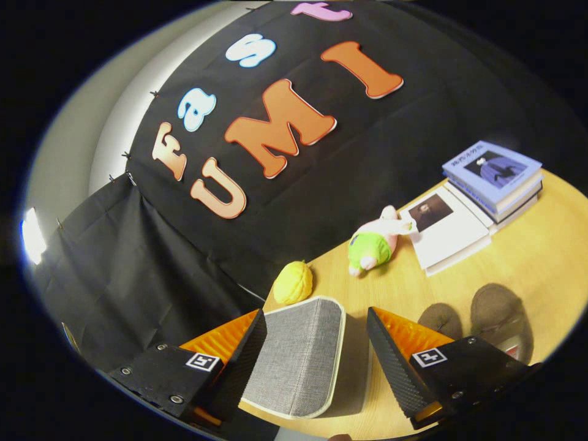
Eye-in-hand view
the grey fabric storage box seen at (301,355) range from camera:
0.222 m
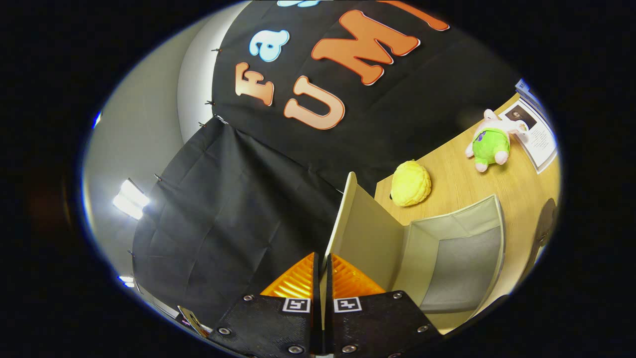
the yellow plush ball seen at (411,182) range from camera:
0.472 m
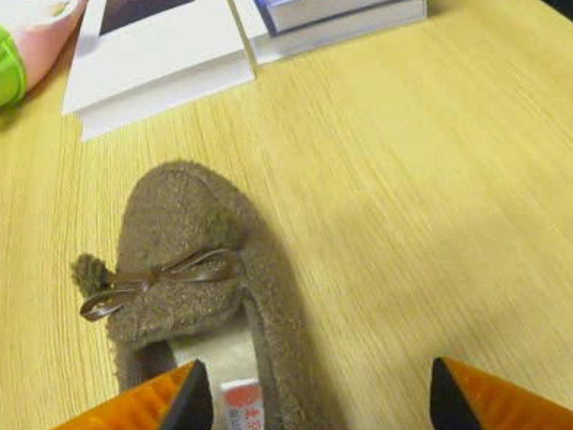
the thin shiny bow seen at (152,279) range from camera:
0.198 m
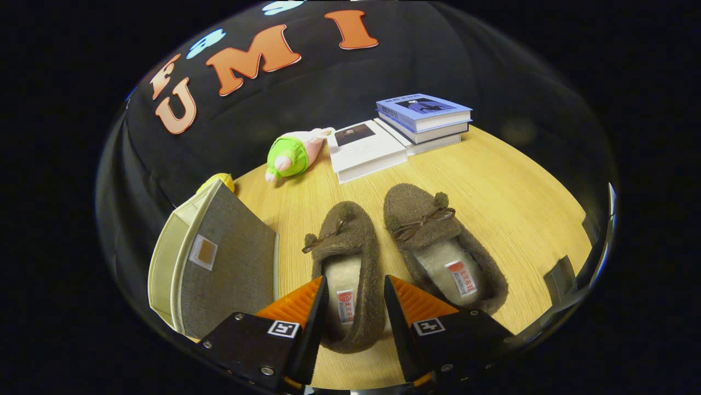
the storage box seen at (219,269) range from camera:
0.149 m
